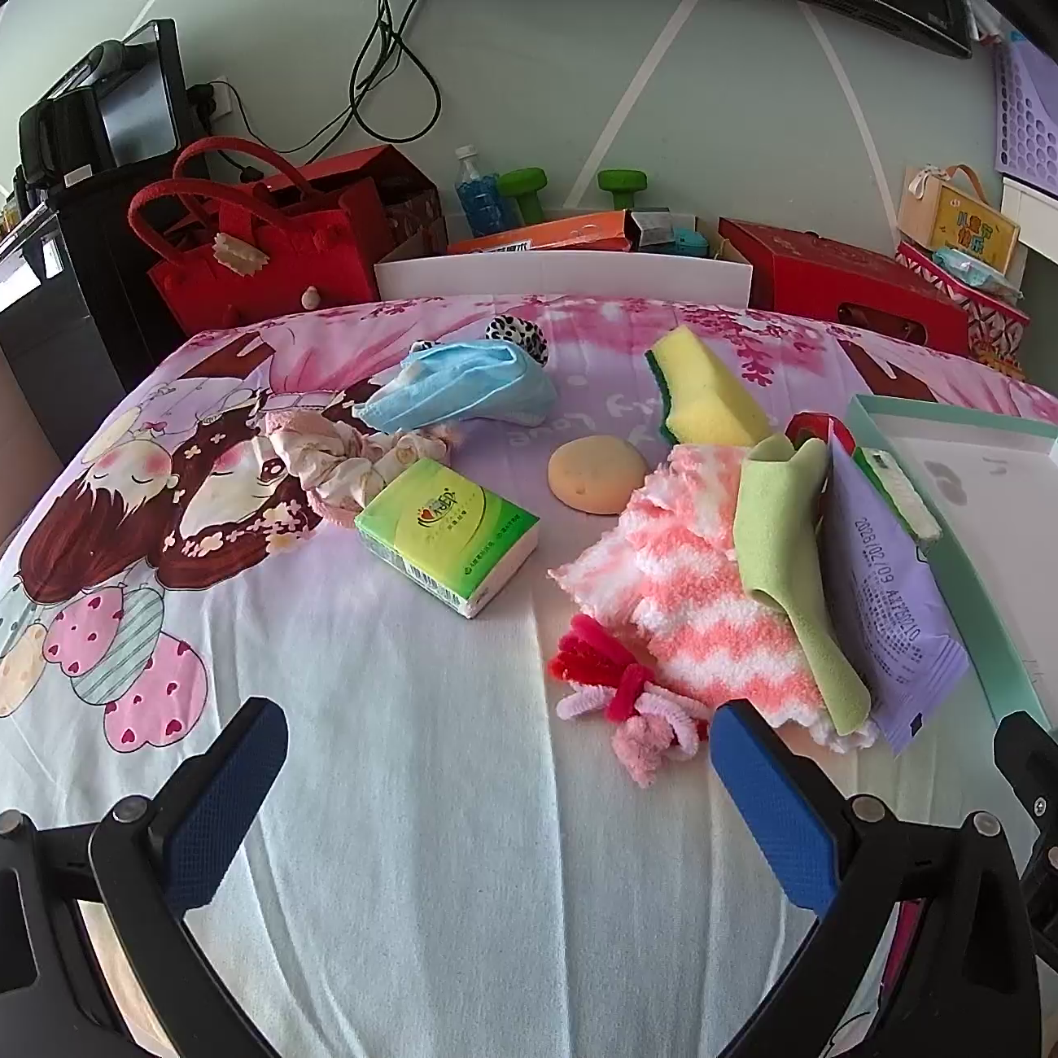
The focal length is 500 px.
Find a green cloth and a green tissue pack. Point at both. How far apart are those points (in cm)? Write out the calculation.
Green cloth: at (789, 561), depth ≈ 11.6 cm
Green tissue pack: at (448, 534), depth ≈ 19.6 cm
Difference across the image ≈ 9.7 cm
Depth difference = 19.6 − 11.6 = 8.0 cm
Straight-line distance = √(difference across the image² + depth difference²) = √(9.7² + 8.0²) = 12.6 cm
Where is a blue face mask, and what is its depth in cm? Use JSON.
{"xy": [466, 391], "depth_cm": 22.9}
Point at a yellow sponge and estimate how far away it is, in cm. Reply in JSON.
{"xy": [703, 391], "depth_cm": 18.5}
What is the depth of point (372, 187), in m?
0.440
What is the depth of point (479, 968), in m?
0.110
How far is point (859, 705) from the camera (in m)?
0.112
